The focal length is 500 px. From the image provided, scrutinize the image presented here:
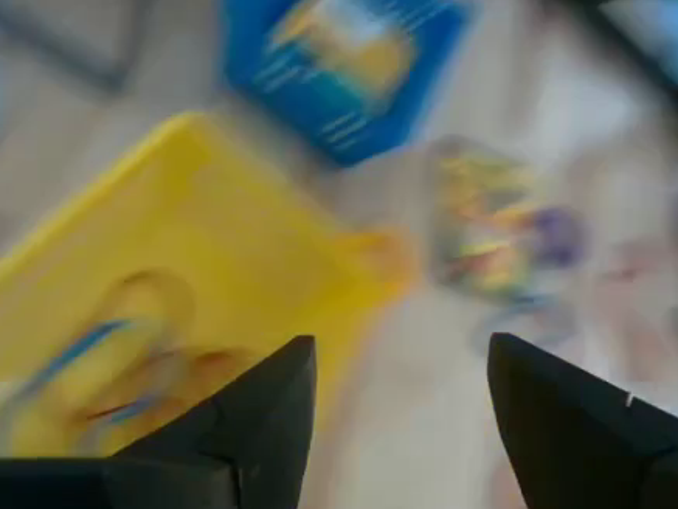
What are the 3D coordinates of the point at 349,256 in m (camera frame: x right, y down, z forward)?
(0.005, 0.001, 0.222)

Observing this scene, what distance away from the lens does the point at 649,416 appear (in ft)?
0.215

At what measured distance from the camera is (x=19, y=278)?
167mm

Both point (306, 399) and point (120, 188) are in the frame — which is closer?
point (306, 399)

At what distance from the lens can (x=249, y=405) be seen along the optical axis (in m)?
0.071

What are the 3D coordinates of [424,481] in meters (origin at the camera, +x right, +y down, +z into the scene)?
(0.046, 0.121, 0.262)

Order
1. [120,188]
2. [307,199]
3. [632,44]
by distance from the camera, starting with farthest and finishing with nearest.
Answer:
[632,44]
[307,199]
[120,188]

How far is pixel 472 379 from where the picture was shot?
0.985ft

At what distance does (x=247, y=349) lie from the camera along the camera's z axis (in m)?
0.238

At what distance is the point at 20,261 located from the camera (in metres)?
0.161

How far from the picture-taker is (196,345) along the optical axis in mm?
227

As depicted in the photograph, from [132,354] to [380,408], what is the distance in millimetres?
127

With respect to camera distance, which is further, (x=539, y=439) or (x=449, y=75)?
(x=449, y=75)

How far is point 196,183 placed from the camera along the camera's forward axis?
22.6 cm

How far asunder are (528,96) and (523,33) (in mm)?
79

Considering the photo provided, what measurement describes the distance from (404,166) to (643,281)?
0.835 feet

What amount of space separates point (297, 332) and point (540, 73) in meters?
0.359

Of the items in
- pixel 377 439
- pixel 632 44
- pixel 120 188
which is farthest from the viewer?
pixel 632 44

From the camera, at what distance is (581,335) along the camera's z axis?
1.187 ft

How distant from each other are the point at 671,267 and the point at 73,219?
493 mm

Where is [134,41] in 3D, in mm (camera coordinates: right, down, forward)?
(-107, -112, 271)

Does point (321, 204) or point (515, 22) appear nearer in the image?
point (321, 204)

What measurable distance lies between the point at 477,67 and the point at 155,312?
0.326 meters
